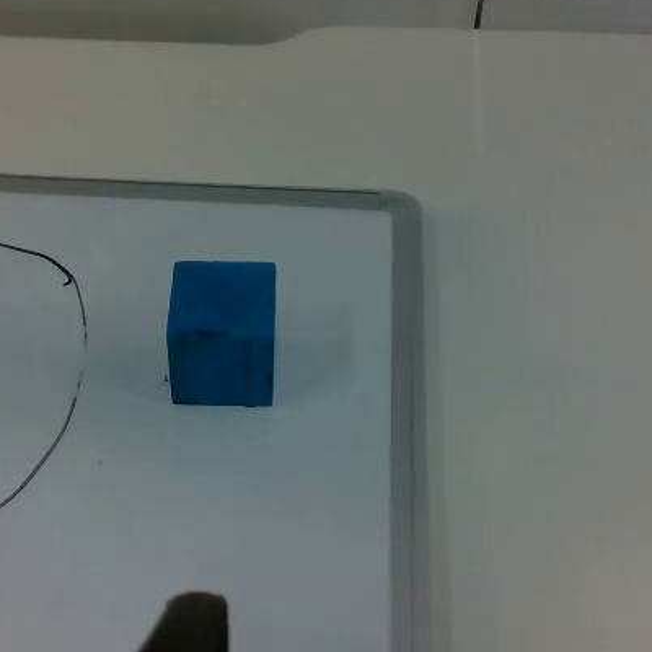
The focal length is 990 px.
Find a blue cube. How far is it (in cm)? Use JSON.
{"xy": [224, 300], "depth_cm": 45.0}
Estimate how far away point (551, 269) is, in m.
0.541
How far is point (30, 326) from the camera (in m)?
0.512
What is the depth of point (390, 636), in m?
0.395
